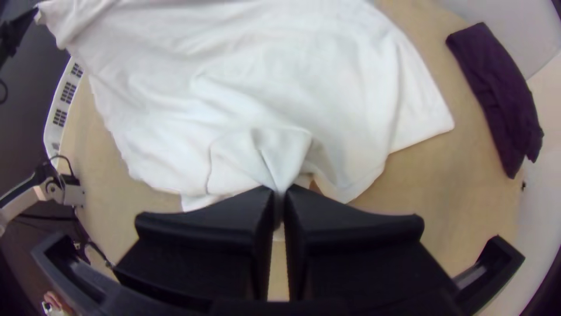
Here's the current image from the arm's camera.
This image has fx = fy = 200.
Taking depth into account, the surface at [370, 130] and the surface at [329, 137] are 5cm apart.
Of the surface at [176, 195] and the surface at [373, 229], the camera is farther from the surface at [176, 195].
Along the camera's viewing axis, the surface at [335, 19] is 28cm out.
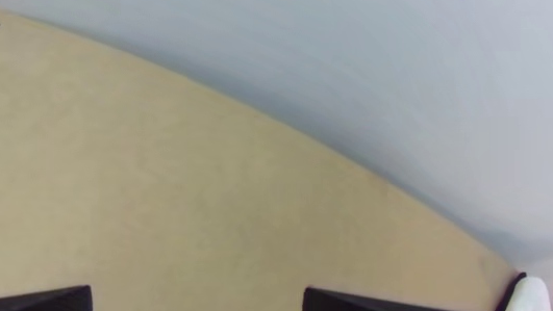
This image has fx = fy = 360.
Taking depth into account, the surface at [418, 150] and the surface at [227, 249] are 33cm apart.
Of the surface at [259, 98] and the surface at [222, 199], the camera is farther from the surface at [259, 98].
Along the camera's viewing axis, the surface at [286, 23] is 38cm out.
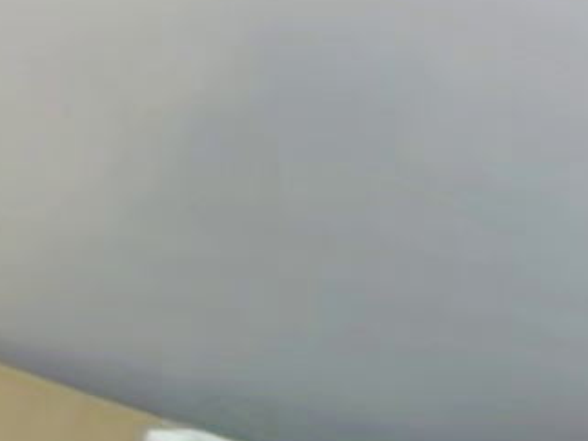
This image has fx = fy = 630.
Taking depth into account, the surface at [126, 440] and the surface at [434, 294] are 17cm apart.
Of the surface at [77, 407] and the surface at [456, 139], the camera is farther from the surface at [77, 407].
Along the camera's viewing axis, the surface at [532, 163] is 24cm out.
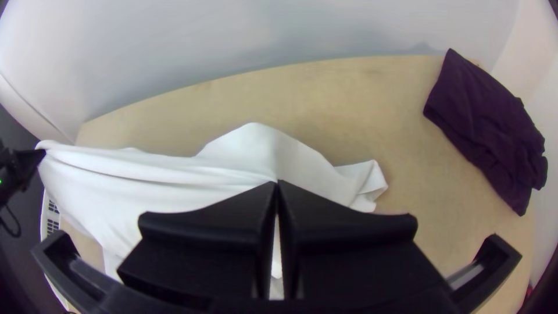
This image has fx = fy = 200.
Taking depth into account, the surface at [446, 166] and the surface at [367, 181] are 13cm apart.
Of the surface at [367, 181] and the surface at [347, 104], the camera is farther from the surface at [347, 104].
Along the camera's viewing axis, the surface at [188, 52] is 32cm out.
